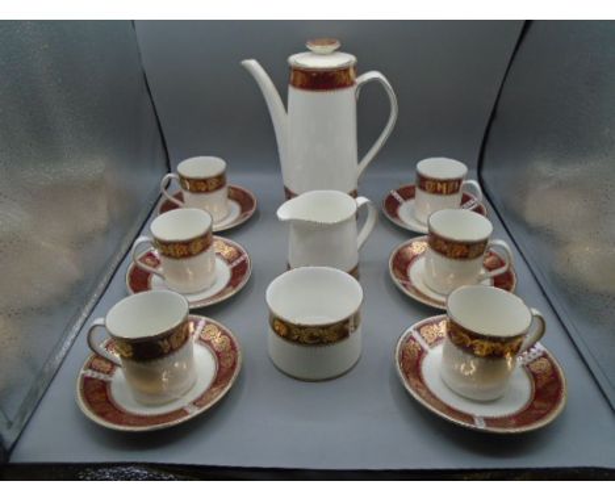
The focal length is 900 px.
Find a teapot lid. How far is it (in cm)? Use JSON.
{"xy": [322, 55], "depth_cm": 91.9}
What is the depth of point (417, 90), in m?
1.062
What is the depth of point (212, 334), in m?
0.805
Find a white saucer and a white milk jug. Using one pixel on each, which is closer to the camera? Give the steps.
White saucer: pixel (489, 415), depth ≈ 73.1 cm
White milk jug: pixel (326, 229), depth ≈ 82.2 cm
Compare the depths: 73.1 < 82.2
Closer: white saucer
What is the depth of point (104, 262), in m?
0.907
